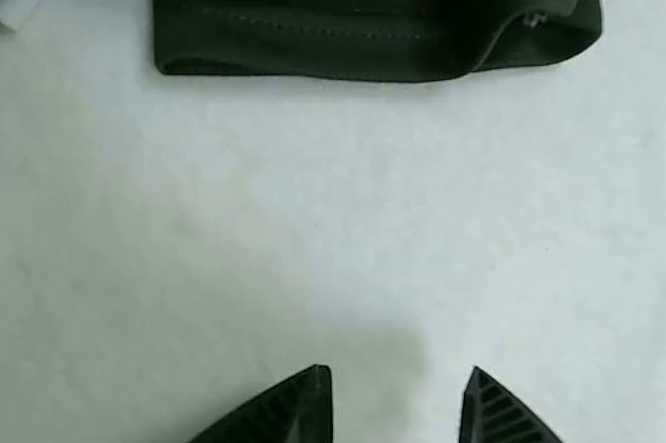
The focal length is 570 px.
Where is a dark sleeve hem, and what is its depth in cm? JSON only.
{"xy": [378, 37], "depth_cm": 13.7}
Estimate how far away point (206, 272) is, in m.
0.132
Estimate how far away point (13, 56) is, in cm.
12.9
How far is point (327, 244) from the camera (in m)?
0.137
